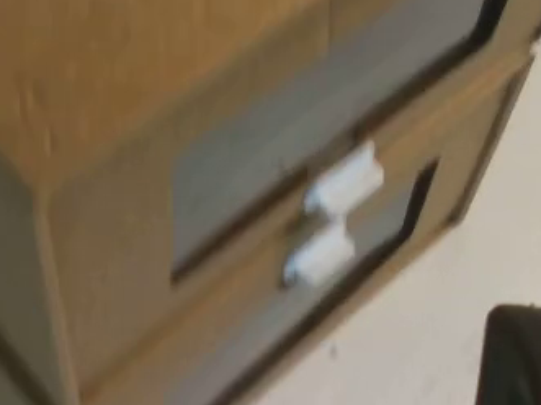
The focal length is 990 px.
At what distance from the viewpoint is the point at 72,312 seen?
11.65 inches

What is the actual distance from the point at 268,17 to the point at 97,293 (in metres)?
0.098

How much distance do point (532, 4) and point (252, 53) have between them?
0.182 metres

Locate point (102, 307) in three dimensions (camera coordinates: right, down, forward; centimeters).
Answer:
(-5.3, 3.3, 30.9)

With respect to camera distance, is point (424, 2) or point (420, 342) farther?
point (420, 342)

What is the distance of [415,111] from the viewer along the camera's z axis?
0.407 meters

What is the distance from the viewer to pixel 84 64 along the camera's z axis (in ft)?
0.848

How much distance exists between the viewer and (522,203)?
0.596 meters

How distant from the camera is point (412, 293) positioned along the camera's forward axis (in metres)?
0.562

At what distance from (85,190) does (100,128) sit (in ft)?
0.056

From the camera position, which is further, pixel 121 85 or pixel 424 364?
pixel 424 364

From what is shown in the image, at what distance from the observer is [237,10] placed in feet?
0.889

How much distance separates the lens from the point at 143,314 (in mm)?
335

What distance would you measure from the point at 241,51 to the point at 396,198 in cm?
22.4

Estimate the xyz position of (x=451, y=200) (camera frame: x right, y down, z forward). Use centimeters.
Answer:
(9.6, -0.2, 54.2)

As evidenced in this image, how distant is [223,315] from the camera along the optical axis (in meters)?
0.391

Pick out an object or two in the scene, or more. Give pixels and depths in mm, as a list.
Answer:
- handles [344,183]: 391 mm

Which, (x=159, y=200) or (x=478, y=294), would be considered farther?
(x=478, y=294)
